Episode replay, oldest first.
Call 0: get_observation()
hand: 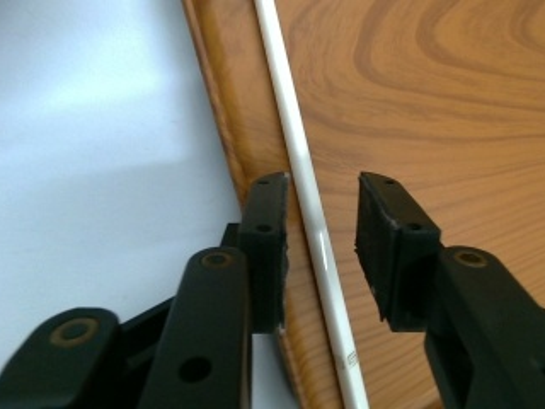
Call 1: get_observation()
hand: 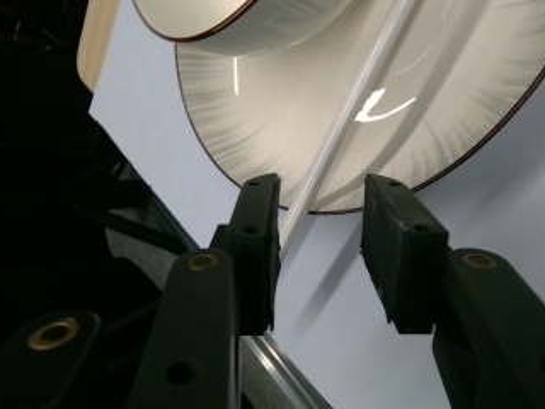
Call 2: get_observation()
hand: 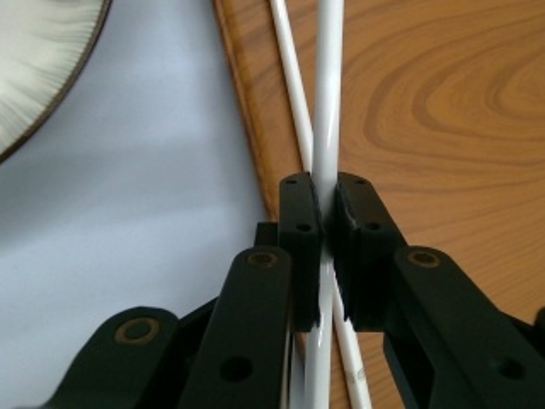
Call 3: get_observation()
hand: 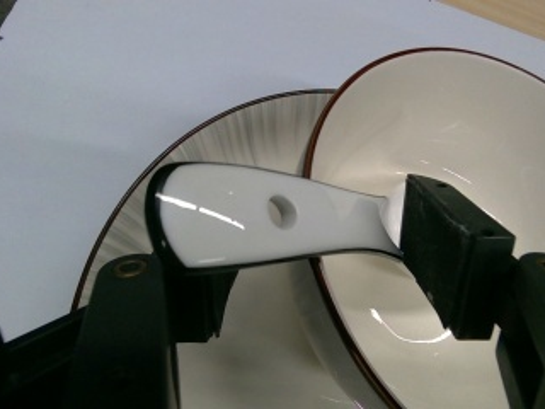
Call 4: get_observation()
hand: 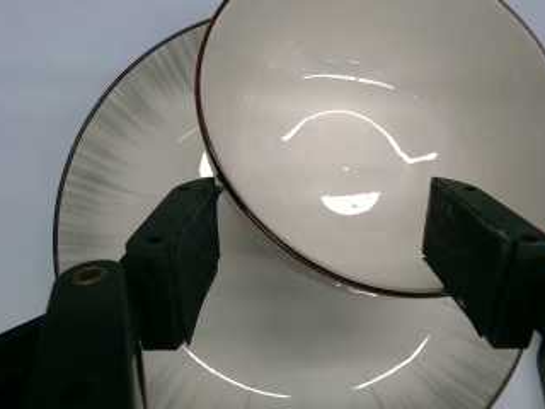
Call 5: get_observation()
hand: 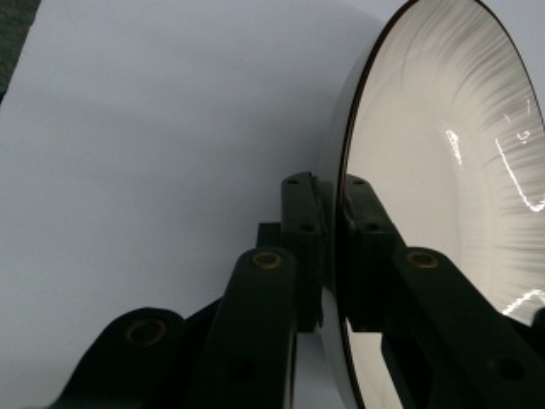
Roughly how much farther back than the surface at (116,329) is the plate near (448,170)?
0.121 meters
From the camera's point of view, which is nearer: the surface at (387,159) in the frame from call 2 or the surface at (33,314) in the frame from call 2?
The surface at (33,314) in the frame from call 2
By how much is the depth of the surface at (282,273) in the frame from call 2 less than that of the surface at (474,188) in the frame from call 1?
0.065 meters
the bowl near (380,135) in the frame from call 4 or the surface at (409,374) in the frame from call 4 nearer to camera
The surface at (409,374) in the frame from call 4
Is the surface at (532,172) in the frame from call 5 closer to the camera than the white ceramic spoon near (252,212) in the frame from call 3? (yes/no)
No
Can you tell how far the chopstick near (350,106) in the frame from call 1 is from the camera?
0.162 meters
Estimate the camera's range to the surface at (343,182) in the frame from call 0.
0.126 meters
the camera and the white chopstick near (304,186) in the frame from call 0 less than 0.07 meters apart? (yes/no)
No
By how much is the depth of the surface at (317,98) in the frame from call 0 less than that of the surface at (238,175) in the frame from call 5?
0.037 meters
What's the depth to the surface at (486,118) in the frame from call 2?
0.173 meters
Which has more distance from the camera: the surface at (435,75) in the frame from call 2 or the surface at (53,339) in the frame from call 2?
The surface at (435,75) in the frame from call 2
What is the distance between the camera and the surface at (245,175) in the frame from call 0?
0.115 meters
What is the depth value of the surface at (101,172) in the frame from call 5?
0.142 meters
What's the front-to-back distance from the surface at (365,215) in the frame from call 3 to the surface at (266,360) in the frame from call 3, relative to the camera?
0.037 meters
